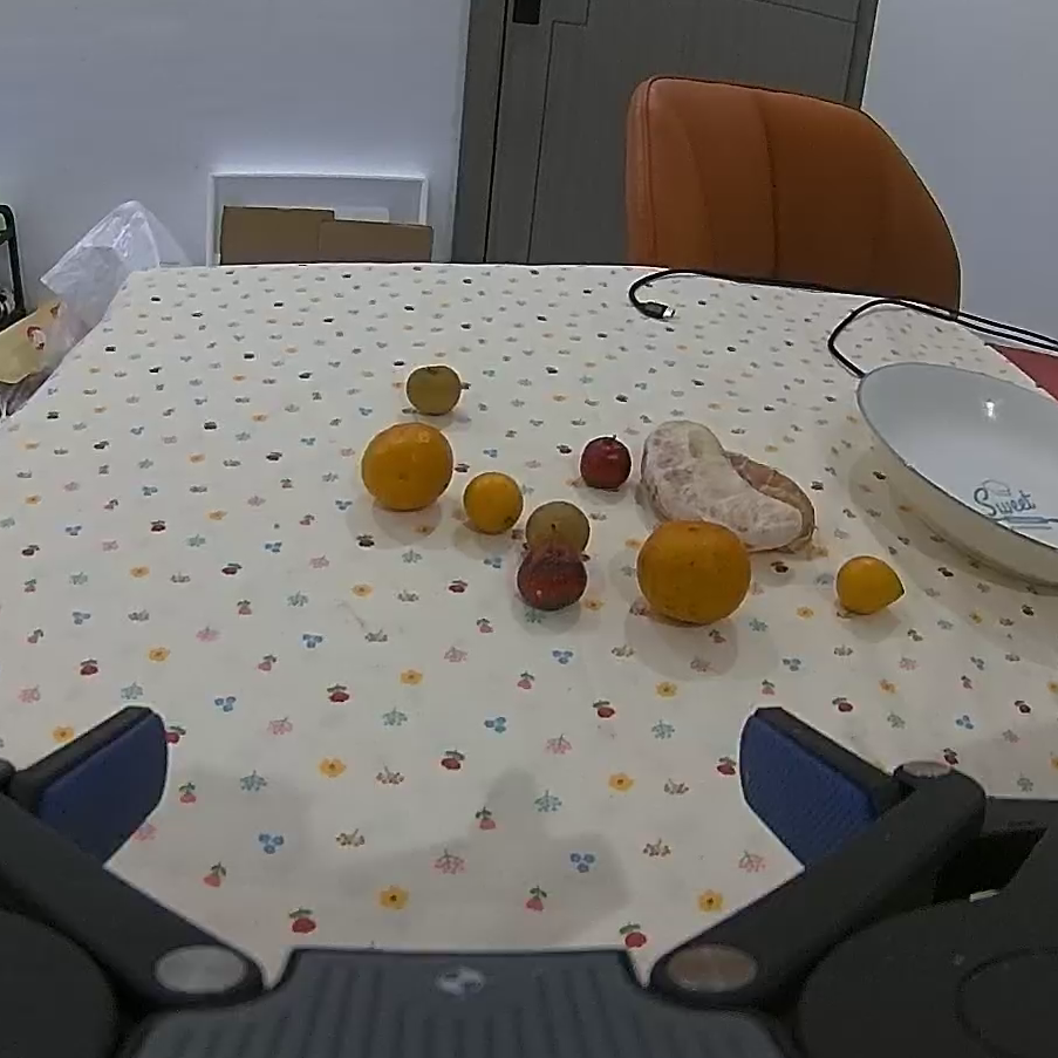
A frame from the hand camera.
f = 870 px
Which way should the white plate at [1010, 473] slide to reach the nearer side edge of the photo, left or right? right
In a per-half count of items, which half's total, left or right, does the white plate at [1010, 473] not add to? left
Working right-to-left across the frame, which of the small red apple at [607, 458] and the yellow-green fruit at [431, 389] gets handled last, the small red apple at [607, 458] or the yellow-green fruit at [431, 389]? the yellow-green fruit
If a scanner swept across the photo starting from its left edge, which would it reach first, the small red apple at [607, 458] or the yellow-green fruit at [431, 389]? the yellow-green fruit
